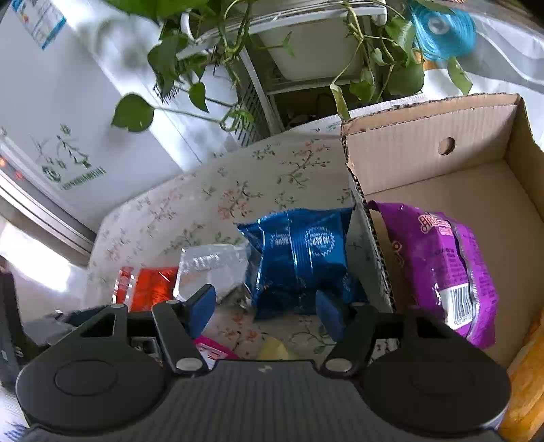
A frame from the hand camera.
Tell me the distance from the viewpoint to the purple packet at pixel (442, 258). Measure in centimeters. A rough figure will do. Roughly 10cm.
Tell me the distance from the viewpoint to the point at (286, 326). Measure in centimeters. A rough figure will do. Roughly 19cm.
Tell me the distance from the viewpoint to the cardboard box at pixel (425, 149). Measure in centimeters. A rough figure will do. Roughly 17cm.
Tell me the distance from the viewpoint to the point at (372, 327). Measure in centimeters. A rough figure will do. Roughly 7cm.
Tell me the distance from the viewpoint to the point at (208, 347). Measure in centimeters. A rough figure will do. Roughly 18cm.
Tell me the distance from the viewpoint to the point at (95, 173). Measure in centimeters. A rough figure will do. Roughly 37cm.
